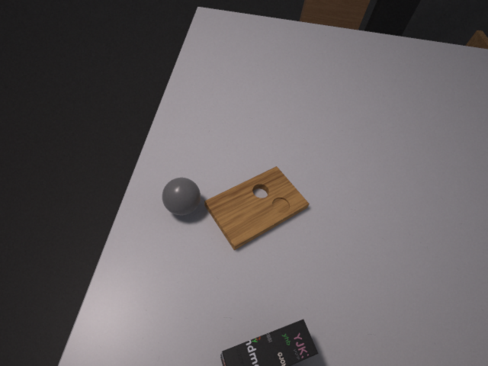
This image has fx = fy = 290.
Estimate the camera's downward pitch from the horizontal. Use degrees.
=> 54°
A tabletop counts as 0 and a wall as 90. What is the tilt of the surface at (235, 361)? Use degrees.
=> 0°
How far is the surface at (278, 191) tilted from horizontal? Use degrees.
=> 0°
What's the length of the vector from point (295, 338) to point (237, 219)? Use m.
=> 0.182 m
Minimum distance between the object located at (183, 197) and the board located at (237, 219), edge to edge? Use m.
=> 0.009 m
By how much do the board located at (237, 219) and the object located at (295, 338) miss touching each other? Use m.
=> 0.121 m
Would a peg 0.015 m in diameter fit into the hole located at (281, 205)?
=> yes
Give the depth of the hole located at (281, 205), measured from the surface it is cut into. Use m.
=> 0.004 m
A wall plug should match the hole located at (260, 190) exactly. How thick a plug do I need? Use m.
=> 0.027 m
